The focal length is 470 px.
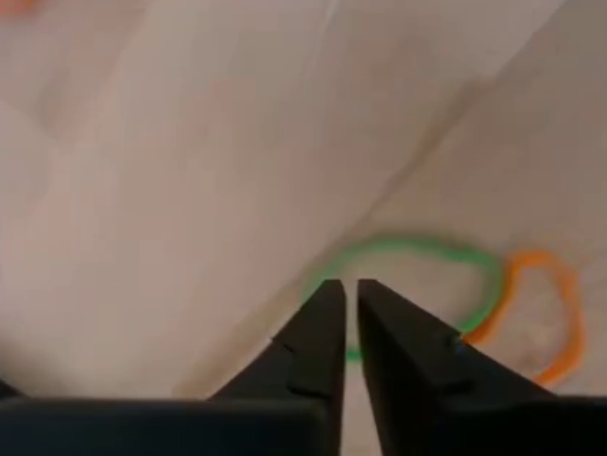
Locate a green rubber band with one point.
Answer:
(426, 257)

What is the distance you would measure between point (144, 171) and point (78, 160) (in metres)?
0.024

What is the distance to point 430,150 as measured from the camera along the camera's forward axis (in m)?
0.145

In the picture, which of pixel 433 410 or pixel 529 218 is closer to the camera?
pixel 433 410

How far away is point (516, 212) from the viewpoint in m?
0.148

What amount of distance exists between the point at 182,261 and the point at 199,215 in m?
0.020

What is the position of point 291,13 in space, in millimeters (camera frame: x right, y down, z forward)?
(-3, -62, 135)

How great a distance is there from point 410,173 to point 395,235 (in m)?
0.022

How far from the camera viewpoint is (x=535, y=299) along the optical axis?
0.158m

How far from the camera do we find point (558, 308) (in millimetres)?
158

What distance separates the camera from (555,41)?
12.9cm

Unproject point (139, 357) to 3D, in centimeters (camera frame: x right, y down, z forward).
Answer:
(-6.7, 5.2, 18.9)

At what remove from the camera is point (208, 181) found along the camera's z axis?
157mm

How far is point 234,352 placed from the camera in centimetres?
18.2

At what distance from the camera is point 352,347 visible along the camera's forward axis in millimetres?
173

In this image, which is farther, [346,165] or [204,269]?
[204,269]

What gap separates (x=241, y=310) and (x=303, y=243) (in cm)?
3.7

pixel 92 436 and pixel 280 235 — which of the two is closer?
pixel 92 436
